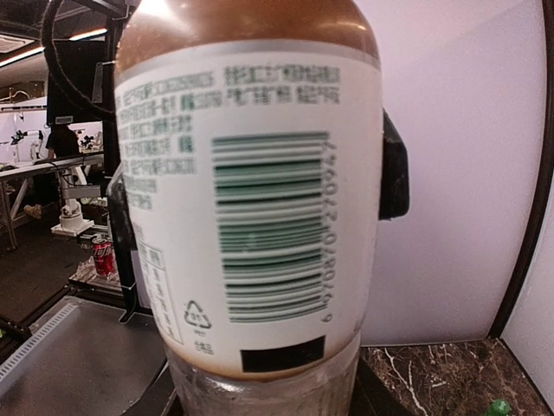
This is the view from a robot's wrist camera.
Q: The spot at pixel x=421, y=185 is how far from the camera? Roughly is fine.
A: 0.55 metres.
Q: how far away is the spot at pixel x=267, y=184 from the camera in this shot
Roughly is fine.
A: 0.05 metres.
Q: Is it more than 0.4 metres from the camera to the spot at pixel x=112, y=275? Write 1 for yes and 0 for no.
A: 1
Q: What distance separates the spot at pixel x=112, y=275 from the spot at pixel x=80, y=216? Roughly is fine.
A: 0.47 metres.
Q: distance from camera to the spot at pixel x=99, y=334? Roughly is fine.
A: 0.60 metres.
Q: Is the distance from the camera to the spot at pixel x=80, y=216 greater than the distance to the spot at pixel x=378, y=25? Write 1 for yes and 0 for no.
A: 1
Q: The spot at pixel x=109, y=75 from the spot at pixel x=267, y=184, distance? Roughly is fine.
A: 0.65 metres.
